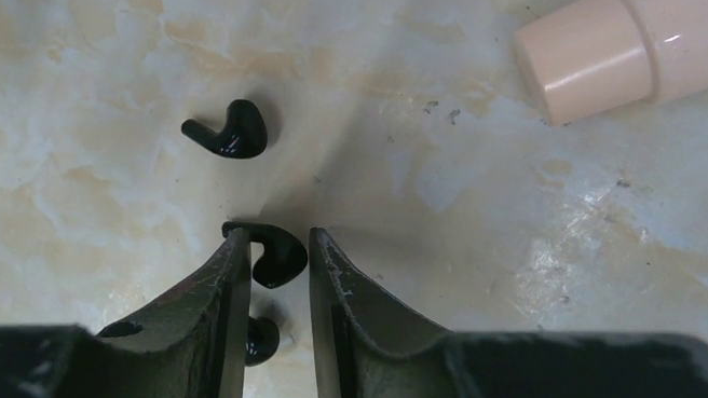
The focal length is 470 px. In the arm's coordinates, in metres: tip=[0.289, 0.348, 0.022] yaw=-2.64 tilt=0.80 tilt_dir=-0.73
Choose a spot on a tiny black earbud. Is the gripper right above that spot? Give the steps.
Tiny black earbud: at (236, 142)
Spot straight below the gripper: (282, 235)
Error right in the image ~ -0.012 m
Error up in the image ~ 0.030 m
Image right, in the arm's axes = (cos(yaw), sin(yaw)) = (cos(-2.64), sin(-2.64)) = (-0.877, -0.481)
Image up, in the arm's axes = (-sin(yaw), cos(yaw)) = (0.481, -0.877)
Move = error right * image right + error up * image up = -0.012 * (-0.877, -0.481) + 0.030 * (0.481, -0.877) = (0.025, -0.021) m
New position = tip + move = (0.289, 0.348) + (0.025, -0.021) = (0.314, 0.327) m
Distance to move = sqrt(0.025**2 + (-0.021)**2) = 0.033 m
Lined up (within 0.02 m)? 0.033 >= 0.02, so no
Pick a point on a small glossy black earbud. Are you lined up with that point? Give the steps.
Small glossy black earbud: at (262, 344)
Spot straight below the gripper: (282, 235)
Error right in the image ~ -0.005 m
Error up in the image ~ -0.036 m
Image right, in the arm's axes = (cos(yaw), sin(yaw)) = (cos(-2.64), sin(-2.64)) = (-0.877, -0.481)
Image up, in the arm's axes = (-sin(yaw), cos(yaw)) = (0.481, -0.877)
Move = error right * image right + error up * image up = -0.005 * (-0.877, -0.481) + (-0.036) * (0.481, -0.877) = (-0.013, 0.034) m
New position = tip + move = (0.289, 0.348) + (-0.013, 0.034) = (0.276, 0.382) m
Distance to move = sqrt((-0.013)**2 + 0.034**2) = 0.036 m
Lined up (within 0.02 m)? 0.036 >= 0.02, so no
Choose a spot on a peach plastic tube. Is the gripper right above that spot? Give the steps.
Peach plastic tube: at (650, 40)
Spot straight below the gripper: (282, 235)
Error right in the image ~ 0.087 m
Error up in the image ~ 0.054 m
Image right, in the arm's axes = (cos(yaw), sin(yaw)) = (cos(-2.64), sin(-2.64)) = (-0.877, -0.481)
Image up, in the arm's axes = (-sin(yaw), cos(yaw)) = (0.481, -0.877)
Move = error right * image right + error up * image up = 0.087 * (-0.877, -0.481) + 0.054 * (0.481, -0.877) = (-0.050, -0.089) m
New position = tip + move = (0.289, 0.348) + (-0.050, -0.089) = (0.239, 0.259) m
Distance to move = sqrt((-0.050)**2 + (-0.089)**2) = 0.102 m
Lined up (within 0.02 m)? 0.102 >= 0.02, so no
